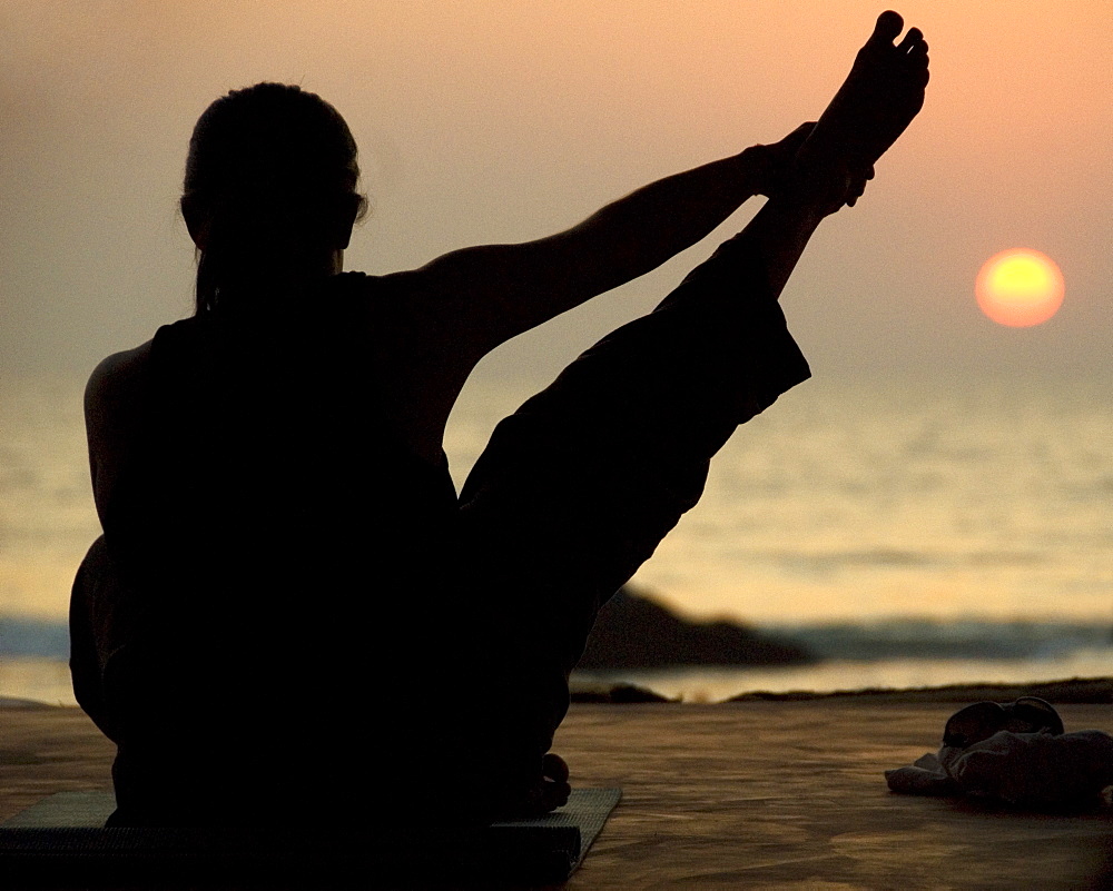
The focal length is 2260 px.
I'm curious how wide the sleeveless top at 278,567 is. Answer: Measured across, the sleeveless top at 278,567 comes to 0.42 meters.
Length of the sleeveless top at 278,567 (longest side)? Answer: The longest measurement of the sleeveless top at 278,567 is around 0.64 meters.
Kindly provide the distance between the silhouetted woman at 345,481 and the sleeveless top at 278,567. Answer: A string stretched from the silhouetted woman at 345,481 to the sleeveless top at 278,567 would measure 0.15 meters.
